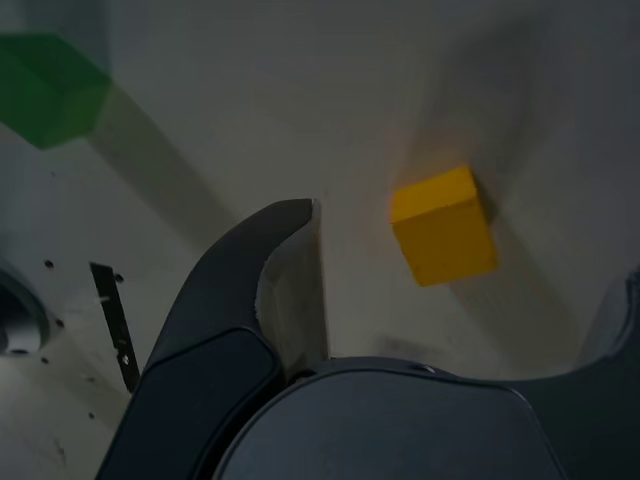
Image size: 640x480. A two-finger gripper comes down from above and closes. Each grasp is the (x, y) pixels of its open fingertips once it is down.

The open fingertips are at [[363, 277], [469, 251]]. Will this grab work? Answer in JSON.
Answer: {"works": false, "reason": "finger_hits_object"}

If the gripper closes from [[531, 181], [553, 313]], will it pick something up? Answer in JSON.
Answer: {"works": false, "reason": "misses"}

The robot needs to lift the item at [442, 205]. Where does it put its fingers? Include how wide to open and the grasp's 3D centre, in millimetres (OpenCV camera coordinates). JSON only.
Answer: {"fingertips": [[387, 235], [504, 197]], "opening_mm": 63, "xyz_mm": [66, -12, 206]}

